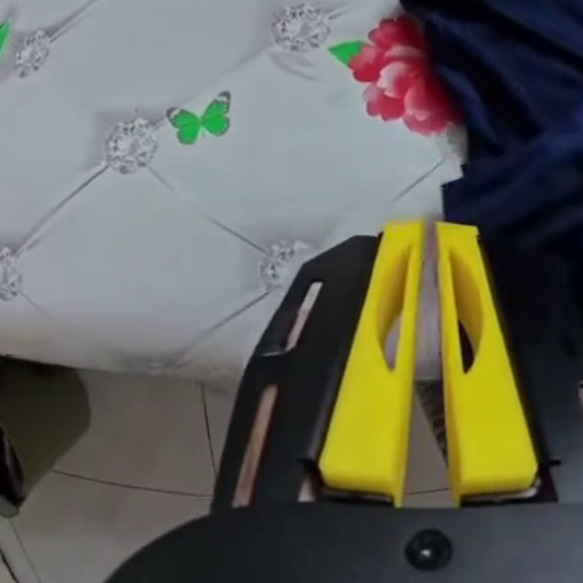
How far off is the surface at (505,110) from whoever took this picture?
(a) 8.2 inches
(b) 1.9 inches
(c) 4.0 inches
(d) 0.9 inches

a

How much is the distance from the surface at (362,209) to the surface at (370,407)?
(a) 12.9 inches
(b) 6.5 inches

b

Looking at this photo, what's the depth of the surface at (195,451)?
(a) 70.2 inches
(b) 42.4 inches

b

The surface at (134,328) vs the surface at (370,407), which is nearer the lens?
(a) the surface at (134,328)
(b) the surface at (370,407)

b

